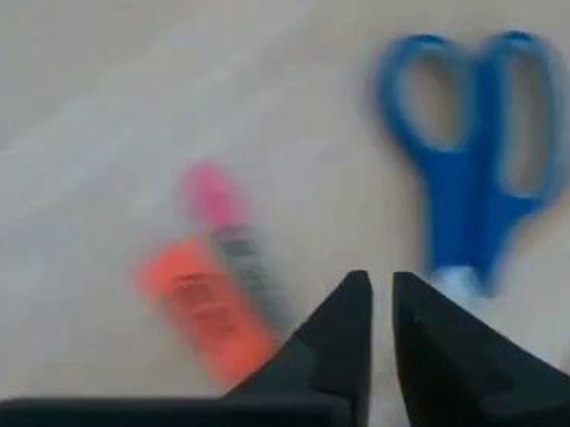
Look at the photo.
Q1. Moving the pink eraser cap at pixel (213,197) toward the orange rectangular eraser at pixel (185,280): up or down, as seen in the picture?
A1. down

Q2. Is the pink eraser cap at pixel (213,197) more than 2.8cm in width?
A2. no

